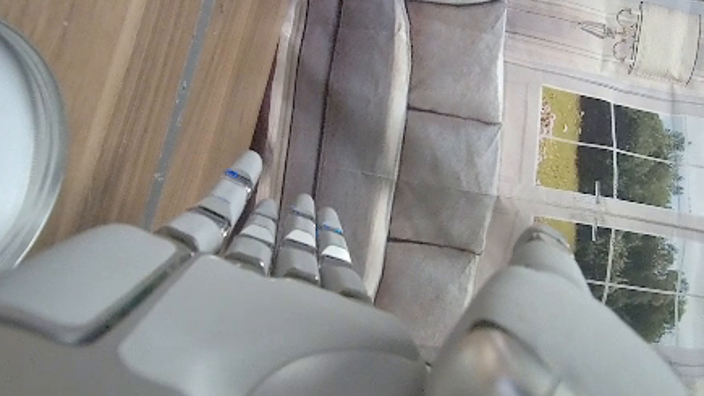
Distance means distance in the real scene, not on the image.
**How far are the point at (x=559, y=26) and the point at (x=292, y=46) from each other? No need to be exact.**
44 centimeters

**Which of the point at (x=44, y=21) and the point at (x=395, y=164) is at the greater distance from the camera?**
the point at (x=395, y=164)

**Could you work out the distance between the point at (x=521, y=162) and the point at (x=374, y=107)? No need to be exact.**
24 centimeters

